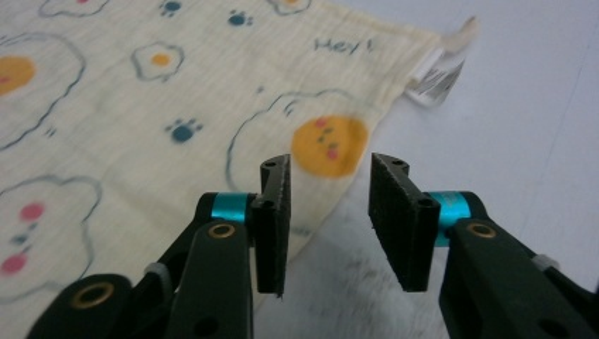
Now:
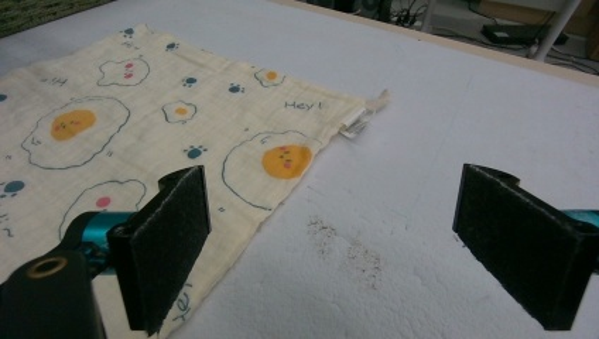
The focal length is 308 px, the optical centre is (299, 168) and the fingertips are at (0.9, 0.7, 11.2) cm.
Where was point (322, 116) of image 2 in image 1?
[375, 64]
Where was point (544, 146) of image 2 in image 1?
out of view
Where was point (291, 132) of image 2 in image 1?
[330, 92]
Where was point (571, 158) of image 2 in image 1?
out of view
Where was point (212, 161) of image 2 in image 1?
[211, 148]
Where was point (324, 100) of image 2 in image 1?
[376, 37]
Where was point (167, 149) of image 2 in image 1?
[140, 126]
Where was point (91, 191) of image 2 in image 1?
[13, 192]
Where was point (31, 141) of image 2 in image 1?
out of view
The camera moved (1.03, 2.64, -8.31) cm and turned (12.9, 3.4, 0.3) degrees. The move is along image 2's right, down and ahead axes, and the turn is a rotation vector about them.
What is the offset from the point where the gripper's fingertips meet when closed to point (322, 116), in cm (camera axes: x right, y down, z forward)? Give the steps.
Match in image 1: (375, 64)
Lens distortion: small
Corrected for the turn = (375, 64) rotated by (-12.9, -3.4, -0.3) degrees = (352, 137)
Parallax in x = 352 − 322 = 30 px
Pixels from centre = 352 − 299 = 53 px
Depth = (focal length × move right − pixels from centre × move ahead) ÷ parallax = (308 × 1.03 − 53 × (-8.31)) ÷ 30 = (317.24 − (-440.43)) ÷ 30 = 757.67 ÷ 30 = 25.3 cm
Right of the camera = (x − centre x) × depth ÷ focal length = (322 − 299) × 25.3 ÷ 308 = 1.9 cm
Down from the camera = (y − centre y) × depth ÷ focal length = (116 − 168) × 25.3 ÷ 308 = -4.3 cm
From the fingertips = (right, down, depth) − fingertips = (1.9, -4.3, 25.3) − (0.9, 0.7, 11.2) = (1.0, -5.0, 14.1) cm
Would closing now pinch that exact spot? no
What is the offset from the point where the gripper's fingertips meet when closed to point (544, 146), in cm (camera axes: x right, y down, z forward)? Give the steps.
Match in image 1: out of view, so can't triangulate
Estimated depth ≈ 23.6 cm
Right of the camera ≈ 19.0 cm
Down from the camera ≈ -1.8 cm
From the fingertips = (right, down, depth) − fingertips = (19.0, -1.8, 23.6) − (0.9, 0.7, 11.2) = (18.1, -2.5, 12.4) cm
Would closing now pinch that exact spot? no
